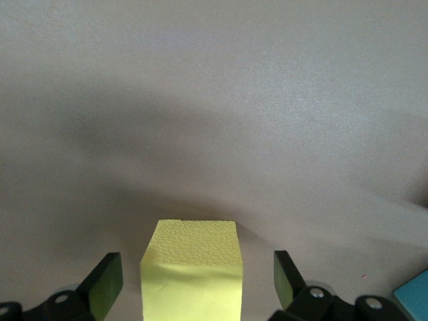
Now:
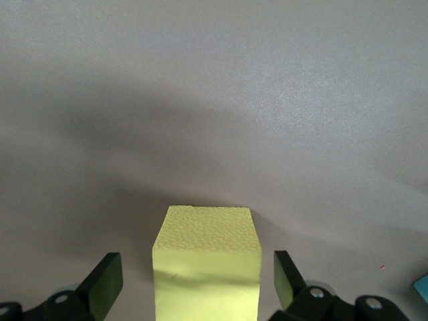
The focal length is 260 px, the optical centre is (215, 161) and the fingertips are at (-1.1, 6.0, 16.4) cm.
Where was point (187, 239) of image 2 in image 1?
[173, 254]
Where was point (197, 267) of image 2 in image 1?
[182, 279]
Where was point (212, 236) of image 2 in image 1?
[197, 250]
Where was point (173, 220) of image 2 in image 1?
[161, 234]
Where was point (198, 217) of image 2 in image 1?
[185, 231]
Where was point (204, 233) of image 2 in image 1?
[190, 248]
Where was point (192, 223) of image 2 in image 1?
[179, 237]
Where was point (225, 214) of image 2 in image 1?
[212, 228]
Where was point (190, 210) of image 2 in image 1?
[178, 224]
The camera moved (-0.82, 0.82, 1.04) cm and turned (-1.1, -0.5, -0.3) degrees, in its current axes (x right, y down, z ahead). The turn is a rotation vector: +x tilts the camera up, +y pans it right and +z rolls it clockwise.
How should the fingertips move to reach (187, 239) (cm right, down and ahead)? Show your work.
Same point in image 1: (173, 254)
Lens distortion: small
Without the rotation = (173, 254) rotated by (1.1, 0.5, 0.3) degrees = (175, 248)
Shift in x = 175 - 187 = -12 px
Pixels from centre = 175 - 215 = -40 px
Depth = (focal length * move right - pixels from centre * move ahead) / shift = (260 * (-0.82) - (-40) * 1.04) / (-12) = (-213.2 - (-41.6)) / (-12) = -171.6 / (-12) = 14.3 cm
Right of the camera = (x - centre x) * depth / focal length = (187 - 215) * 14.3 / 260 = -1.5 cm
Down from the camera = (y - centre y) * depth / focal length = (239 - 161) * 14.3 / 260 = 4.3 cm
Offset = (right, down, depth) - fingertips = (-1.5, 4.3, 14.3) - (-1.1, 6.0, 16.4) = (-0.4, -1.7, -2.1) cm
If I closed now, would that point be between the fingertips? no
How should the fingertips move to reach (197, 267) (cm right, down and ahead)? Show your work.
Same point in image 1: (182, 279)
Lens distortion: small
Without the rotation = (182, 279) rotated by (1.1, 0.5, 0.3) degrees = (184, 273)
Shift in x = 184 - 197 = -13 px
Pixels from centre = 184 - 215 = -31 px
Depth = (focal length * move right - pixels from centre * move ahead) / shift = (260 * (-0.82) - (-31) * 1.04) / (-13) = (-213.2 - (-32.24)) / (-13) = -180.96 / (-13) = 13.9 cm
Right of the camera = (x - centre x) * depth / focal length = (197 - 215) * 13.9 / 260 = -1.0 cm
Down from the camera = (y - centre y) * depth / focal length = (267 - 161) * 13.9 / 260 = 5.7 cm
Offset = (right, down, depth) - fingertips = (-1.0, 5.7, 13.9) - (-1.1, 6.0, 16.4) = (0.1, -0.3, -2.5) cm
If I closed now, would that point be between the fingertips? yes
